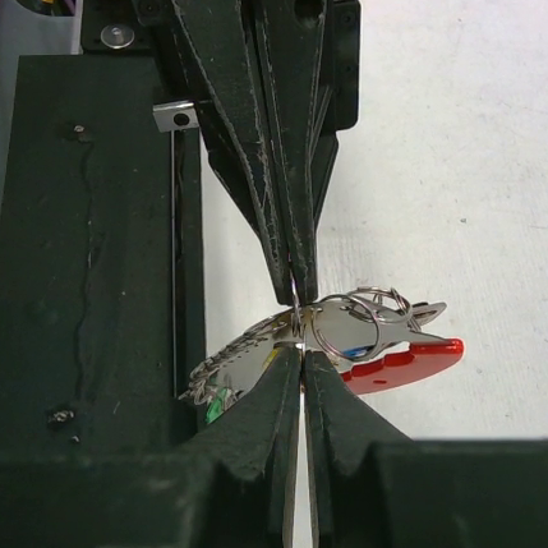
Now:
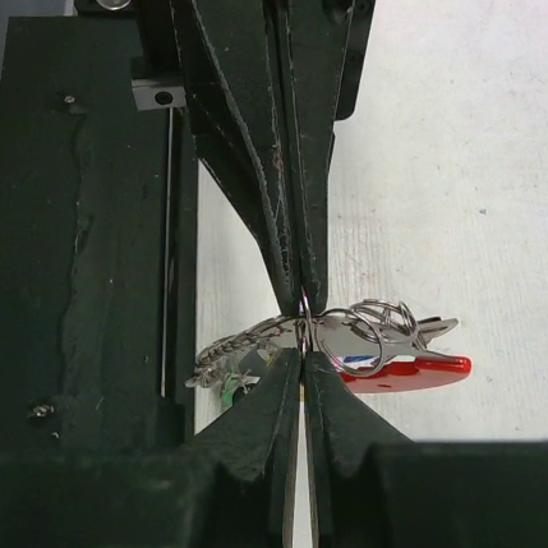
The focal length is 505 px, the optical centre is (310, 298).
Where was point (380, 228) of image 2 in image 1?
[371, 237]
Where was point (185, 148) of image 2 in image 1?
[186, 172]
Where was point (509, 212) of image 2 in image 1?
[486, 221]
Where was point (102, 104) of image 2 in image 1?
[109, 132]
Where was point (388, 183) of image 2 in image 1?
[376, 197]
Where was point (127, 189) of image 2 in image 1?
[135, 209]
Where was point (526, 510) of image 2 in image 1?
on the gripper
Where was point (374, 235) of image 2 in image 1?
[366, 244]
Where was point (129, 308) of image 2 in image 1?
[141, 318]
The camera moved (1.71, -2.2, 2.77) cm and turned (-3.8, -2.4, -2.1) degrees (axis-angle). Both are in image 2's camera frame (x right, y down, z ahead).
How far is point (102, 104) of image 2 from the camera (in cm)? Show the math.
Same point in image 1: (109, 132)
Lens distortion: small
With the camera's turn undone = (109, 132) rotated by (3.8, 2.4, 2.1) degrees = (135, 90)
Shift in x = 135 - 102 = 33 px
Pixels from centre = 135 - 310 = -175 px
Depth = (focal length · move right - pixels from centre · move ahead) / shift = (505 · 1.71 - (-175) · 2.77) / 33 = (863.55 - (-484.75)) / 33 = 1348.3 / 33 = 40.9 cm
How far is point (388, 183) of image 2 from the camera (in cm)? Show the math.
Same point in image 1: (376, 197)
Lens distortion: small
With the camera's turn undone = (376, 197) rotated by (3.8, 2.4, 2.1) degrees = (403, 164)
Shift in y = 164 - 183 = -19 px
Pixels from centre = 164 - 298 = -134 px
Depth = (focal length · move down - pixels from centre · move ahead) / shift = (505 · (-2.2) - (-134) · 2.77) / (-19) = (-1111 - (-371.18)) / (-19) = -739.82 / (-19) = 38.9 cm
